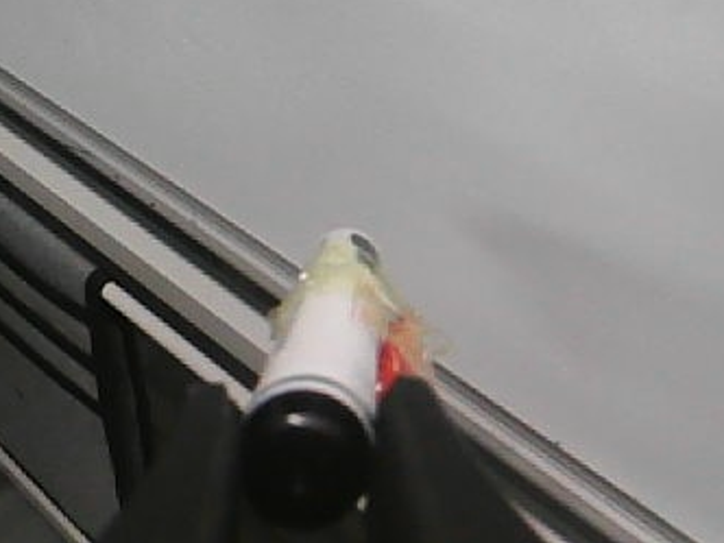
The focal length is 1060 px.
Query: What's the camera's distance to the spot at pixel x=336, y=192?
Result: 14.1 in
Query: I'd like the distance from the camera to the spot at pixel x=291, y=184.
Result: 14.8 in
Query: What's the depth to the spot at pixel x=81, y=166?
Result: 19.8 in
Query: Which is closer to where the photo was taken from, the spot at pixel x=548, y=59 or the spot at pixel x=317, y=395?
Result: The spot at pixel x=317, y=395
